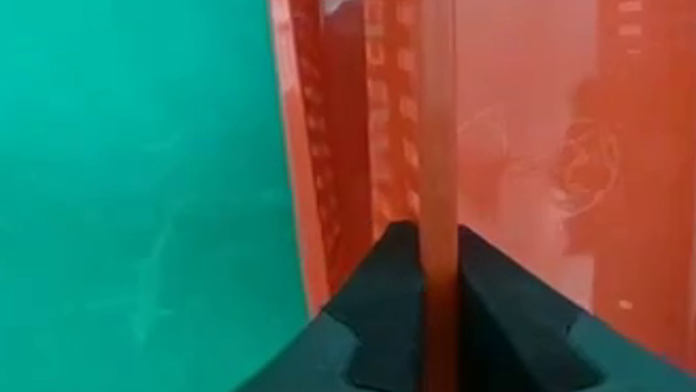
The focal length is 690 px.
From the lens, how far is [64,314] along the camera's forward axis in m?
0.204

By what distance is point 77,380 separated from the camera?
20.6cm

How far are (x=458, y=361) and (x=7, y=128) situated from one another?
16.3 cm

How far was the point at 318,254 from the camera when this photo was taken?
147 mm

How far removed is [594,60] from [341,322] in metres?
0.119

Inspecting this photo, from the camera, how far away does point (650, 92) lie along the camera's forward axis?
16.9 centimetres

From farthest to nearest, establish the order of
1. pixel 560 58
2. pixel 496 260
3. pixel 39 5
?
pixel 39 5, pixel 560 58, pixel 496 260

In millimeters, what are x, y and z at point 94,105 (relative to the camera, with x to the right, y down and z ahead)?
(-73, -26, 200)

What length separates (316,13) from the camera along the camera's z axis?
6.41 inches

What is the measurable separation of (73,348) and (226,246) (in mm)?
53

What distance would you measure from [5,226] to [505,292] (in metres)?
0.168

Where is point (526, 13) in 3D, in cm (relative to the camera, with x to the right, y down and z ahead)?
(4.2, -4.3, 15.7)

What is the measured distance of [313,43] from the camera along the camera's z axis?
15.9 centimetres

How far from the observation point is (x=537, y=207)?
16.7 cm

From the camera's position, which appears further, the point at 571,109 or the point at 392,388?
the point at 571,109

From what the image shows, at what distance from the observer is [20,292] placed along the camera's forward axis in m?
0.202

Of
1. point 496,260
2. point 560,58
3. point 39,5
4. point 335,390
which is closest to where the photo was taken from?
point 335,390

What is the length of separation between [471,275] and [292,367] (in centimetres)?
2.8

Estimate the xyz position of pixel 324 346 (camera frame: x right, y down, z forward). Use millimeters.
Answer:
(-2, 14, 67)

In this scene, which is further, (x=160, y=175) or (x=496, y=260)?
(x=160, y=175)

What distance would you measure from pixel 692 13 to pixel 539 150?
0.053 m

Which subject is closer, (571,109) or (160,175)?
(571,109)

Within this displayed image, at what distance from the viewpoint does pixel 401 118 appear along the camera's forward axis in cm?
10.1
